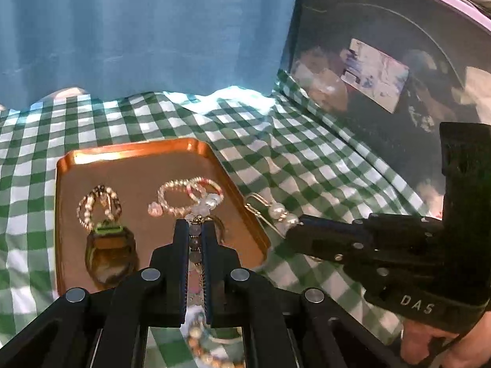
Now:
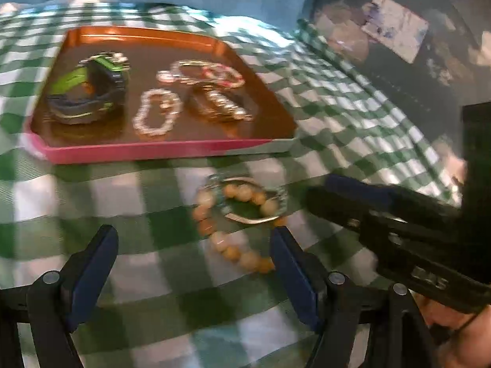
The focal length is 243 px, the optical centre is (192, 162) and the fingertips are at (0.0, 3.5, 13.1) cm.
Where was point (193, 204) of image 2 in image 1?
[188, 336]
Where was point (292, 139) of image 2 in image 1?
[264, 262]
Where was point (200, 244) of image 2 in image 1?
[195, 360]
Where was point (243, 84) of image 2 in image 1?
[223, 200]
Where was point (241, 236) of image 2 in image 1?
[222, 352]
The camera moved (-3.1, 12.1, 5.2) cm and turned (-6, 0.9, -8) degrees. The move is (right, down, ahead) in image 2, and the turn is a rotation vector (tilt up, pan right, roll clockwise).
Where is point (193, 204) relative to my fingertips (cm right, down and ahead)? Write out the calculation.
Same point in image 1: (188, 336)
Lens distortion: too large to triangulate
Depth by eye ≈ 16.3 cm
Right of the camera = (x - centre x) · depth / focal length = (193 - 192) · 16.3 / 243 = 0.1 cm
Down from the camera = (y - centre y) · depth / focal length = (204 - 162) · 16.3 / 243 = 2.8 cm
Offset = (right, down, depth) - fingertips = (0.1, 2.8, 16.3) - (0.0, 3.5, 13.1) = (0.1, -0.7, 3.2) cm
Is that point where the fingertips would close? no
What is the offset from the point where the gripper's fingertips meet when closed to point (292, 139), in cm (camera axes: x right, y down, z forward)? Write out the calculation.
Same point in image 1: (264, 262)
Lens distortion: too large to triangulate
Depth by eye ≈ 21.3 cm
Right of the camera ≈ 9.4 cm
Down from the camera ≈ -2.2 cm
Offset = (right, down, depth) - fingertips = (9.4, -2.2, 21.3) - (0.0, 3.5, 13.1) = (9.4, -5.7, 8.2) cm
Is that point where the fingertips would close? no
